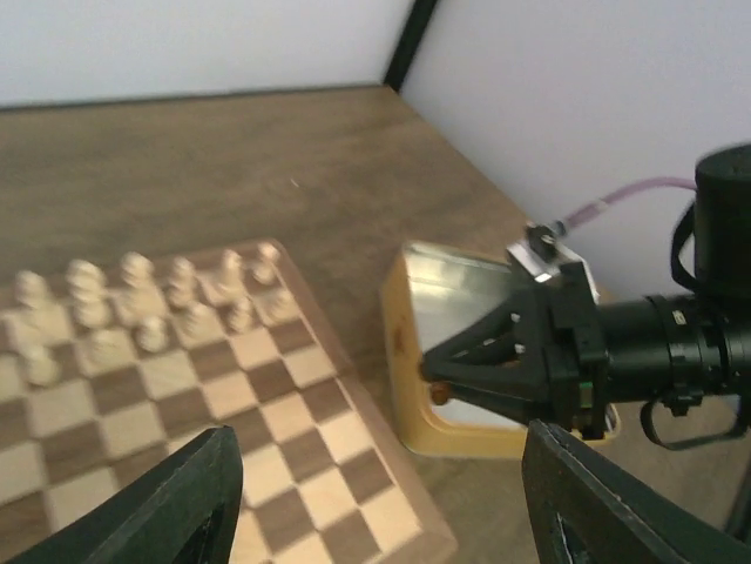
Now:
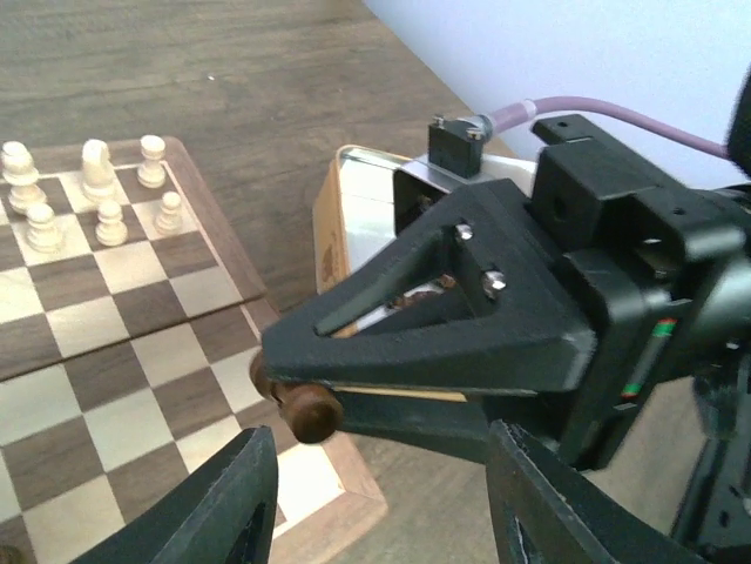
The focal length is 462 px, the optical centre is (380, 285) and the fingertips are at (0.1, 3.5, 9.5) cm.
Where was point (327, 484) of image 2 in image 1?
[411, 525]
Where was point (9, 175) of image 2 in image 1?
[176, 282]
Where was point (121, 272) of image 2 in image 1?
[248, 352]
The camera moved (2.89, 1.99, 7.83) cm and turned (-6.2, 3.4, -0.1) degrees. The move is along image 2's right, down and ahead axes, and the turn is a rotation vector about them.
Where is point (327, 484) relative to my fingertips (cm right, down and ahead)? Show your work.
Same point in image 1: (411, 525)
Lens distortion: small
With the camera's turn undone = (411, 525) rotated by (6.2, -3.4, 0.1) degrees = (382, 464)
Parallax in x = 382 - 327 = 55 px
Pixels from centre = 382 - 380 = 2 px
Depth = (focal length · move right - pixels from centre · move ahead) / parallax = (462 · 2.89 - 2 · 7.83) / 55 = (1335.18 - 15.66) / 55 = 1319.52 / 55 = 24.0 cm
Right of the camera = (x - centre x) · depth / focal length = (327 - 380) · 24.0 / 462 = -2.8 cm
Down from the camera = (y - centre y) · depth / focal length = (484 - 285) · 24.0 / 462 = 10.3 cm
Offset = (right, down, depth) - fingertips = (-2.8, 10.3, 24.0) - (0.1, 3.5, 9.5) = (-2.9, 6.8, 14.5) cm
Would closing now pinch that exact spot? no
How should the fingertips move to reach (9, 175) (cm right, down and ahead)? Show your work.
Same point in image 1: (176, 282)
Lens distortion: small
With the camera's turn undone = (176, 282) rotated by (6.2, -3.4, 0.1) degrees = (141, 231)
Parallax in x = 141 - 9 = 132 px
Pixels from centre = 141 - 380 = -239 px
Depth = (focal length · move right - pixels from centre · move ahead) / parallax = (462 · 2.89 - (-239) · 7.83) / 132 = (1335.18 - (-1871.37)) / 132 = 3206.55 / 132 = 24.3 cm
Right of the camera ≈ -19.8 cm
Down from the camera ≈ -5.9 cm
Offset = (right, down, depth) - fingertips = (-19.8, -5.9, 24.3) - (0.1, 3.5, 9.5) = (-19.9, -9.4, 14.8) cm
Would closing now pinch that exact spot? no
